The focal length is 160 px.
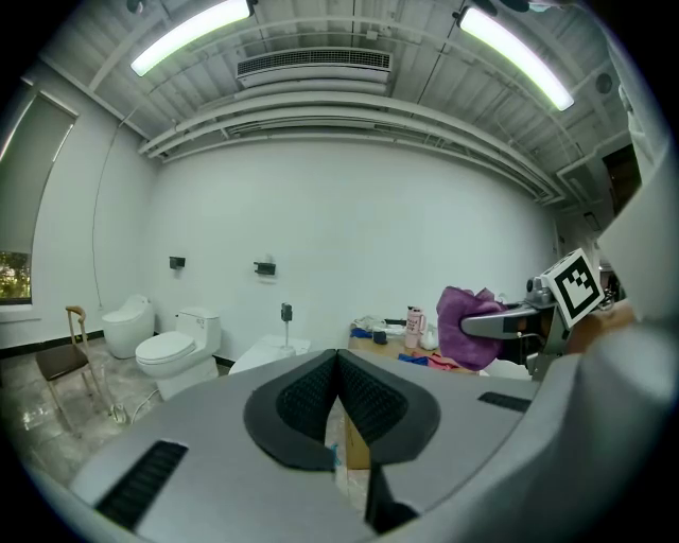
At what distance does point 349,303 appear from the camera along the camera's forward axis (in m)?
1.348

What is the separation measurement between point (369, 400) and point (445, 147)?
229.6cm

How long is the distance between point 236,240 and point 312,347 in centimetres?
122.7

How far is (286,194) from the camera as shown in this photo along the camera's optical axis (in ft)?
4.499

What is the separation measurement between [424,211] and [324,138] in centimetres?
128.4

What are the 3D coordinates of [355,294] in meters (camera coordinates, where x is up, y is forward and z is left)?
(-0.189, 1.350, -0.149)

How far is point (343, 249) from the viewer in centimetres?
136.0

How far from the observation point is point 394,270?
1.358m

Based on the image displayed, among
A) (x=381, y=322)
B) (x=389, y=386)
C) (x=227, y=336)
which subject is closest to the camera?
(x=389, y=386)

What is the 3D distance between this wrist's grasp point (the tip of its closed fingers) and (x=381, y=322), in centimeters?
120.7

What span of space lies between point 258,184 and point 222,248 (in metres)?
0.732

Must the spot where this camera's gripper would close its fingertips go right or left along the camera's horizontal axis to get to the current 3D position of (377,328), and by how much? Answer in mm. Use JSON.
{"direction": "right", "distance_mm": 281}

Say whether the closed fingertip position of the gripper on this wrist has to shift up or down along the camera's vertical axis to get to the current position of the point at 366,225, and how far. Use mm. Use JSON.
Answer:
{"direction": "up", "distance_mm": 469}

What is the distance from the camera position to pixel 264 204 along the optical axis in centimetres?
136.8

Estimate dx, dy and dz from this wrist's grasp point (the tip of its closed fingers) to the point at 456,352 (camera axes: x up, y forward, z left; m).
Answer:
(-0.062, 0.075, -0.162)

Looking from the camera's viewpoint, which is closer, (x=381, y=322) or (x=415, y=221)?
(x=381, y=322)

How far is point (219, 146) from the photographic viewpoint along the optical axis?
54.71 inches

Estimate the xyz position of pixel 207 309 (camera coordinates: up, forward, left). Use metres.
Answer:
(-0.375, 1.338, 1.330)

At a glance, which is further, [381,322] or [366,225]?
[366,225]

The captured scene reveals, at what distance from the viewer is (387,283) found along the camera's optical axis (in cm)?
135.5

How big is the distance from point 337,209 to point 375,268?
0.621 metres

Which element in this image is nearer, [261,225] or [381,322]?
[381,322]

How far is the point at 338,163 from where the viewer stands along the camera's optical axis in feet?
4.540

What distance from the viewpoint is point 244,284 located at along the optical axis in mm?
1349

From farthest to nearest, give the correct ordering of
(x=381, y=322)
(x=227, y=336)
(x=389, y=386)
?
(x=227, y=336) > (x=381, y=322) > (x=389, y=386)

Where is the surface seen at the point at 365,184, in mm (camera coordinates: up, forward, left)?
(831, 1379, -253)

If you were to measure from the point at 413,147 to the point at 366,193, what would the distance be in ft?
2.791
